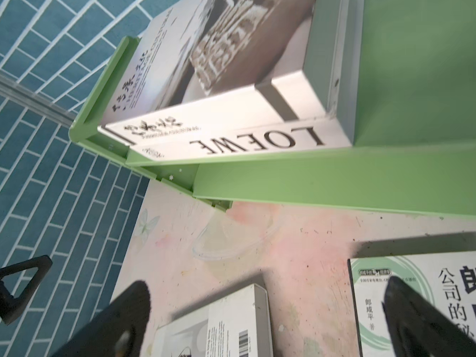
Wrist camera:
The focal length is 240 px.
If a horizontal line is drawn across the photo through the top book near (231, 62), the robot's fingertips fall below it.
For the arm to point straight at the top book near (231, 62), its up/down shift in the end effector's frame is 63 mm up.
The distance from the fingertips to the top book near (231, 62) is 143 mm.
